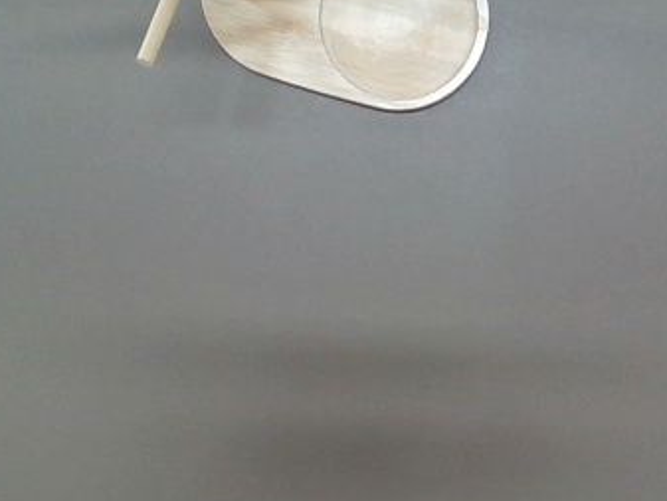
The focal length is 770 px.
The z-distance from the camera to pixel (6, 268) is 26 inches.
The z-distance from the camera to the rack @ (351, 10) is 23 inches.
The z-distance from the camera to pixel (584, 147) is 23 inches.
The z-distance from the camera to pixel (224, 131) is 24 inches.
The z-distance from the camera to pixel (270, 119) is 24 inches.
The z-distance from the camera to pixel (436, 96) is 23 inches.
